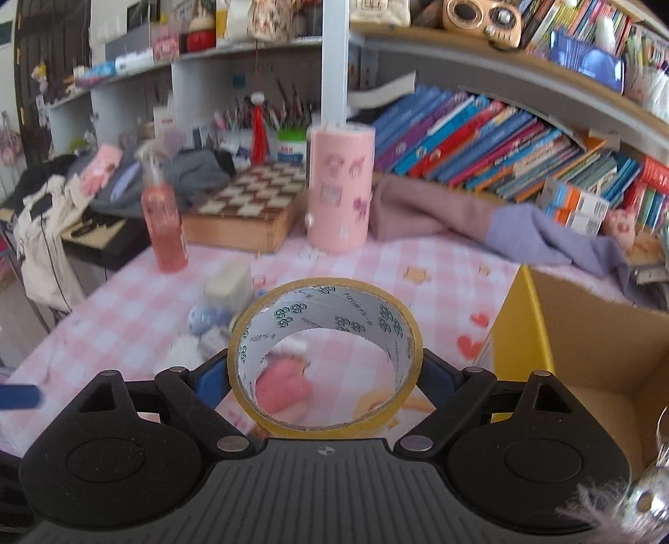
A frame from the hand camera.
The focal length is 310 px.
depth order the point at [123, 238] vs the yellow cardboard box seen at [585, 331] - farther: The point at [123, 238]
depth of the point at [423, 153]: 542 millimeters
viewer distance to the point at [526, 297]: 178 millimeters
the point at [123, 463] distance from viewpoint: 44 millimeters
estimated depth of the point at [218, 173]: 533 millimeters
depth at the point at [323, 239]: 413 millimeters
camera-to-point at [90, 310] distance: 309 millimeters
